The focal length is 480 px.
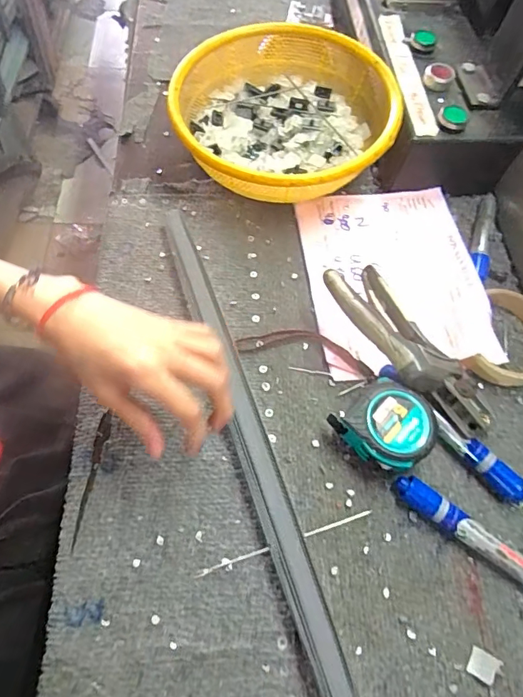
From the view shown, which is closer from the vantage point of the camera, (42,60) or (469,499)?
(469,499)

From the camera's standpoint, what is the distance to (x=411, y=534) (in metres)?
0.390

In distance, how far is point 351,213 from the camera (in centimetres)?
49.5

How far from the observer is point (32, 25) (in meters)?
1.305

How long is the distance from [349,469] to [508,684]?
0.161m

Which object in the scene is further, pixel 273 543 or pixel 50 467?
pixel 50 467

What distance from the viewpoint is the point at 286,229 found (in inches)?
19.09

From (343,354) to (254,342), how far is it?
0.262 ft

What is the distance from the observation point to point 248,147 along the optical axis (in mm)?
500

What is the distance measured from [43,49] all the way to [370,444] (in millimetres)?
1652

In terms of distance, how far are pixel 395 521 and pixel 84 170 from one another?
5.236 feet

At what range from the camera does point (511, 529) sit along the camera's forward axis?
1.302 ft

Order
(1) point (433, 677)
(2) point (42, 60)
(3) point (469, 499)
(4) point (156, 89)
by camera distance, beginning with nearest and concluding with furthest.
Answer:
(1) point (433, 677)
(3) point (469, 499)
(4) point (156, 89)
(2) point (42, 60)

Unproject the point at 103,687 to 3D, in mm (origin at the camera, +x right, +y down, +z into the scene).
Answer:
(-103, 213, 334)

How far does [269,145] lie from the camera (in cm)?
49.8

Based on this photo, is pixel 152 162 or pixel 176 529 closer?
pixel 176 529

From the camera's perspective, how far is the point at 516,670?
0.364 m

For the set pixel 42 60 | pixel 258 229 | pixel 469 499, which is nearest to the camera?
pixel 469 499

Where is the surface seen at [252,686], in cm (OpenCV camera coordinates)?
(-0.8, 21.5, 34.4)

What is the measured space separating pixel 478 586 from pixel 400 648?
2.89 inches

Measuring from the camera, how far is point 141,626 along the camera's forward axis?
35.0 centimetres

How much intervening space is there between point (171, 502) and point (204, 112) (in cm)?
40.2

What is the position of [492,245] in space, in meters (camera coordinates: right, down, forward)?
(0.240, -0.112, 0.501)
